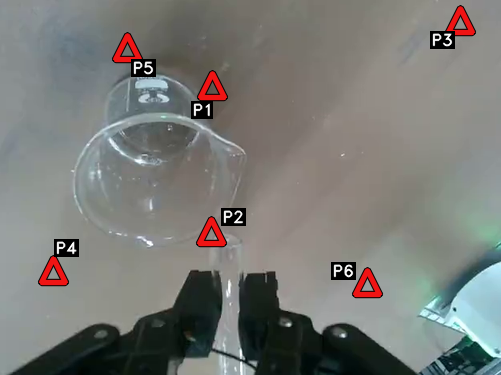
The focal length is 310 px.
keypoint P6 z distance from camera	439 millimeters
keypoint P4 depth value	276 millimeters
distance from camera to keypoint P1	229 millimeters
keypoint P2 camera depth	304 millimeters
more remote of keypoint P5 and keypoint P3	keypoint P3
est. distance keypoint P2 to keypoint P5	174 millimeters
